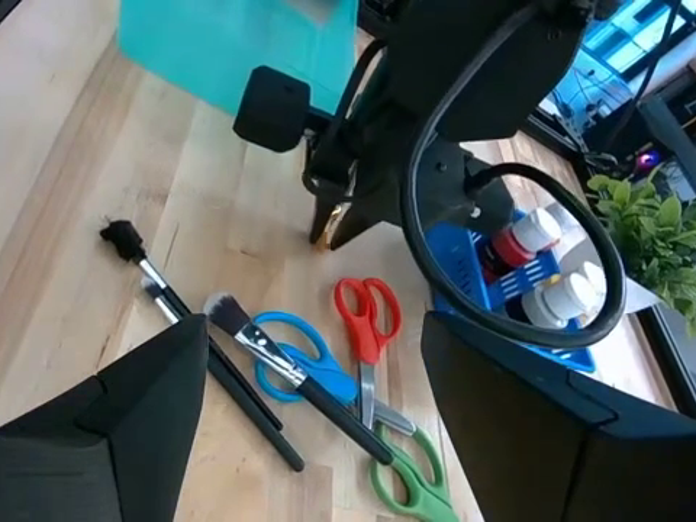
Operator: For a narrow frame that holds only half the photo, left or right, which half should go in so the part of the teal bin seen at (205, 41) is excluded?
A: left
B: right
Robot: B
Operator: Would cropping away the right half of this picture keep the part of the teal bin seen at (205, 41) in view?
A: no
B: yes
Robot: B
